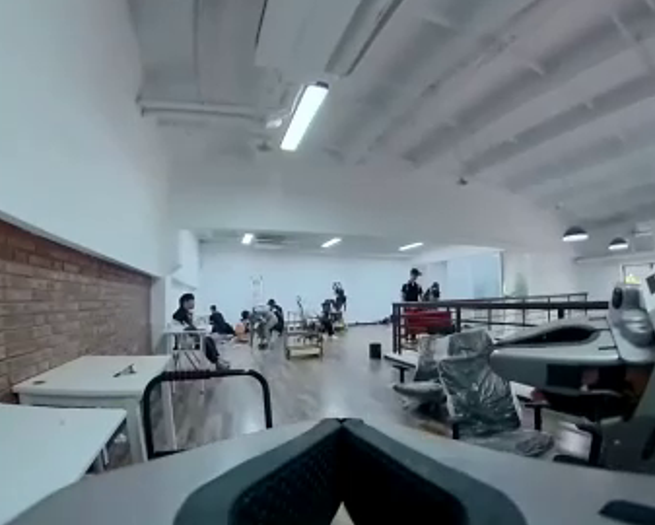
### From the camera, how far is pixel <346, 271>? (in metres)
5.591 metres

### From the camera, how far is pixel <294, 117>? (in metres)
2.701 metres

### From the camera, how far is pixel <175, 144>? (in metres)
3.572 metres

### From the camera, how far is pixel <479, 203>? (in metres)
5.015 metres

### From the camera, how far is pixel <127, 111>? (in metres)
1.914 metres

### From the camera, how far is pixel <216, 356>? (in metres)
4.267 metres

